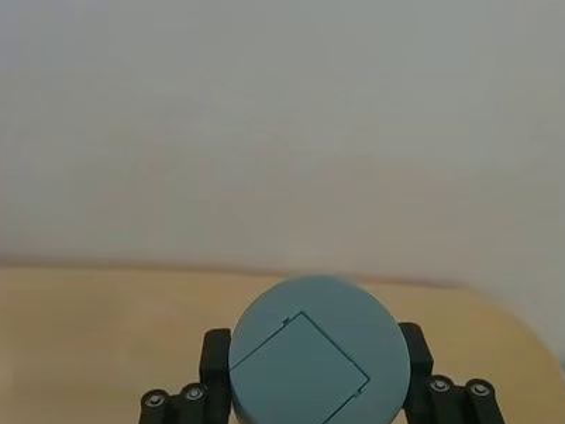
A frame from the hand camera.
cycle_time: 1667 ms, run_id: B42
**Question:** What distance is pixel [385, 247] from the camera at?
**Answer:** 32.0 cm

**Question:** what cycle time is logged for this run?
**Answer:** 1667 ms

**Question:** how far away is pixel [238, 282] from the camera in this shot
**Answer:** 31.9 cm

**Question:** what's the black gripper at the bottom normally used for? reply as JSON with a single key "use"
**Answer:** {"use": "grasping and holding objects"}

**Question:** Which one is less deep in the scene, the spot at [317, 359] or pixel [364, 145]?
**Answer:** The spot at [317, 359]

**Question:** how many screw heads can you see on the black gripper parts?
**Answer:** There are four screw heads visible.

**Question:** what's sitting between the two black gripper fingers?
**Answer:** a round blue-grey object

